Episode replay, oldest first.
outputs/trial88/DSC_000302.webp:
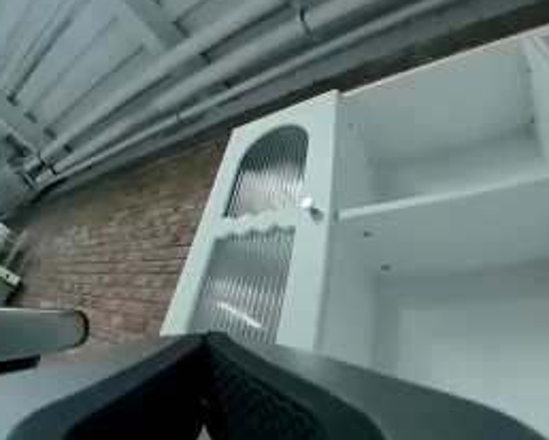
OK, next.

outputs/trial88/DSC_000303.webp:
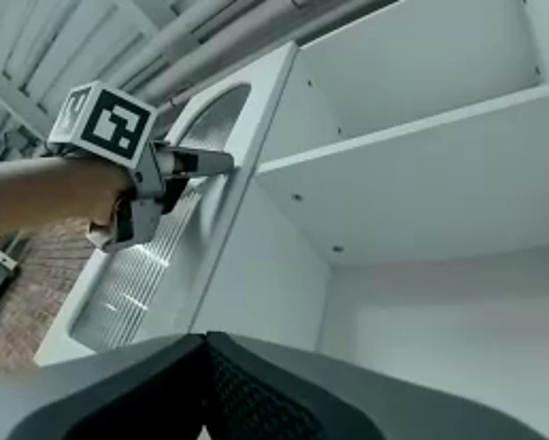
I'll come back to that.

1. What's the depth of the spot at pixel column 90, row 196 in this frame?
roughly 10.3 inches
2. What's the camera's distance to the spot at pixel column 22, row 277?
roughly 69.9 inches
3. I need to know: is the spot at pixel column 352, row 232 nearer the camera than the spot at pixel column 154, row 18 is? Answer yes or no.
yes
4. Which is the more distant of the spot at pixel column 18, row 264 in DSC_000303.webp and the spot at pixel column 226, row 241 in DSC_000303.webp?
the spot at pixel column 18, row 264 in DSC_000303.webp
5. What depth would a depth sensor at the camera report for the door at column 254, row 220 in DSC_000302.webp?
roughly 23.5 inches
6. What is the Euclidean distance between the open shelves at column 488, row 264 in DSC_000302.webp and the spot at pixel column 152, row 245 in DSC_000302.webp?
roughly 46.5 inches
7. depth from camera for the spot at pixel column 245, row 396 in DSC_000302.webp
roughly 3.5 inches
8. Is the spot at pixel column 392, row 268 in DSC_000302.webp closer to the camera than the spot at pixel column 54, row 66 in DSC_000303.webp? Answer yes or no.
yes
